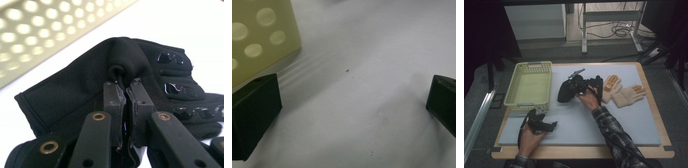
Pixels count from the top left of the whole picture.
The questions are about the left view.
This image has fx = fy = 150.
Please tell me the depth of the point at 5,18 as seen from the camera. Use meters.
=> 0.121m
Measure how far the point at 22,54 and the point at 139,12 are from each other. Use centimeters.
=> 16.7cm
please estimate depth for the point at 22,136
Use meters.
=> 0.144m
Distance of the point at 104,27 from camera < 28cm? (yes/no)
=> Yes
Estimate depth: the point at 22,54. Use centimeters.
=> 15.6cm
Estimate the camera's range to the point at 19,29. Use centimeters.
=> 13.6cm
